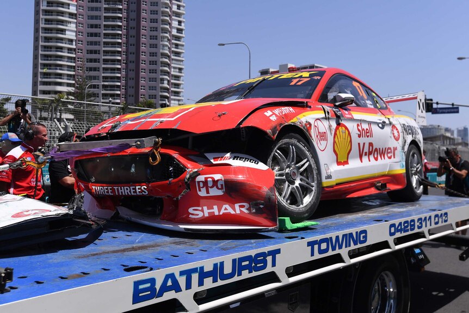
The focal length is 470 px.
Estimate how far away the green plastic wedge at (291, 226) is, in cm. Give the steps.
Edge pixels: (278, 223), (318, 223)
True size ≈ 30.3 cm
Apparent size = 318 − 278 = 40 px
Distance from the camera = focal length × true size ÷ apparent size = 470 × 30.3 ÷ 40 = 356.0 cm
